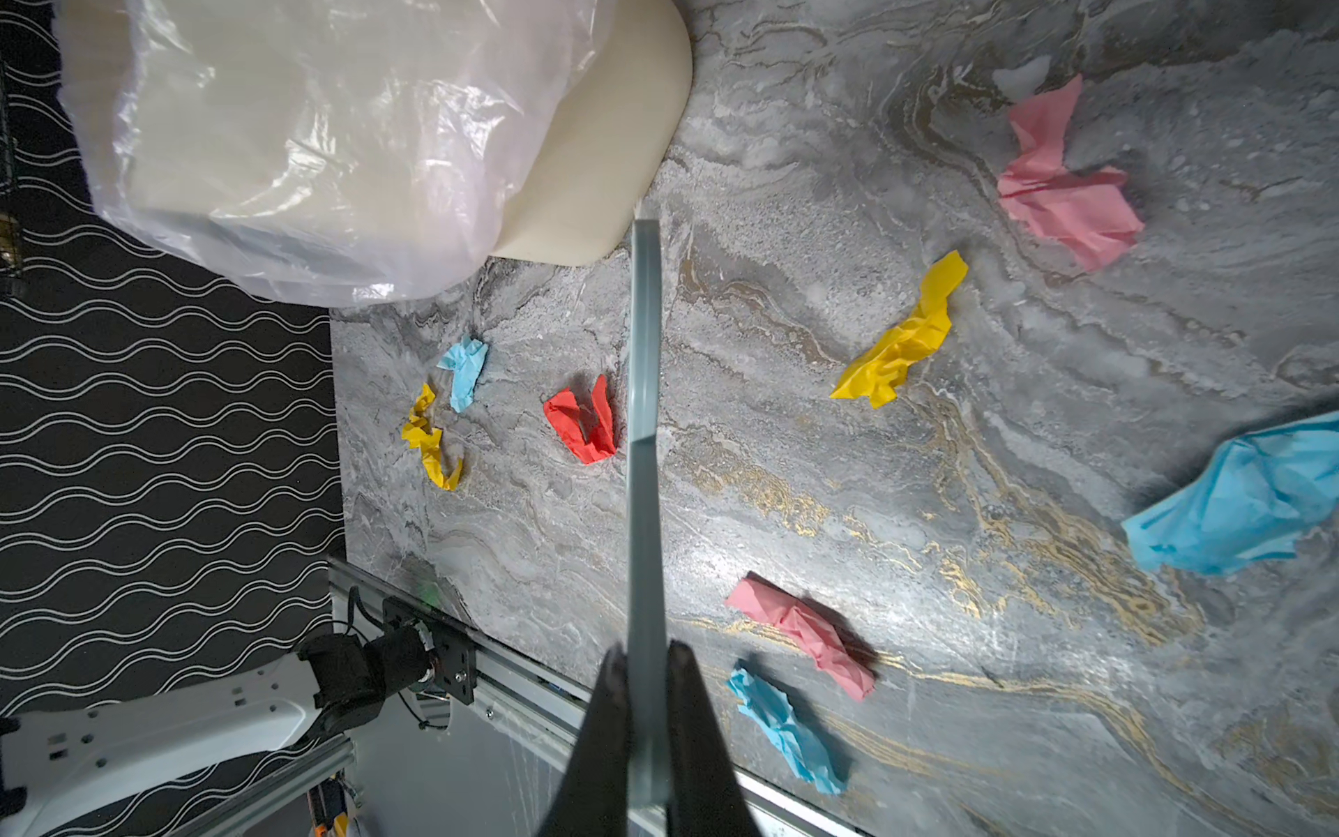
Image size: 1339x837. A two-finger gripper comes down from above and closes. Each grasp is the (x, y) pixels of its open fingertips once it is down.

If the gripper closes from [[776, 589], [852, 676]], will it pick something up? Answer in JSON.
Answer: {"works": false, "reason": "too_narrow"}

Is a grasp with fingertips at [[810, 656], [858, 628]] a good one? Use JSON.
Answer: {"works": true}

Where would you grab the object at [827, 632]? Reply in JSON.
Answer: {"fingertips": [[789, 666], [837, 593]]}

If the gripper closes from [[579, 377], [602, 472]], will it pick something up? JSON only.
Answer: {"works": true}

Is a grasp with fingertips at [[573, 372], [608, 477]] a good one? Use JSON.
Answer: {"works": true}

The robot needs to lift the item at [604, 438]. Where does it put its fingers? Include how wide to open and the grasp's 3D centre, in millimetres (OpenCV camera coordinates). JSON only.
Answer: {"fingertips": [[577, 374], [603, 476]], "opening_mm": 84, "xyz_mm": [-47, 13, 395]}

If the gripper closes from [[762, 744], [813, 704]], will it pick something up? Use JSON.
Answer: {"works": true}

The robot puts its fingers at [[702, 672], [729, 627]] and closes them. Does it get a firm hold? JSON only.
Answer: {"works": false, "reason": "misses"}

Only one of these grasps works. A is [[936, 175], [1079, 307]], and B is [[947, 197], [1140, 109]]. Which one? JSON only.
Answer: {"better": "B", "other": "slips"}

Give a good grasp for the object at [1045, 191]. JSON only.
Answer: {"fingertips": [[985, 126], [1143, 262]]}

